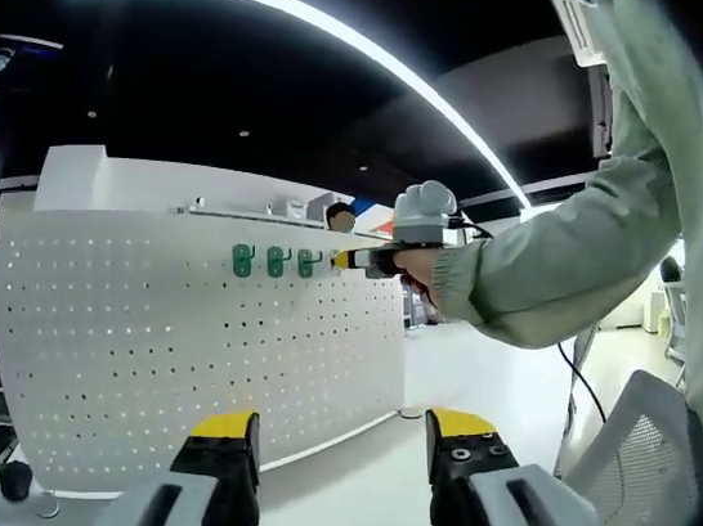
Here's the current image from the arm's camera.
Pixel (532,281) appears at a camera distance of 0.2 metres.
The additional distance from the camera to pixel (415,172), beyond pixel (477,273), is 3.6 metres.
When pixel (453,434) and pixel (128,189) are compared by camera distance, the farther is pixel (128,189).
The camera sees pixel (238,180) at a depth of 2.9 metres.
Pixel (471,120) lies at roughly 2.7 metres from the camera.
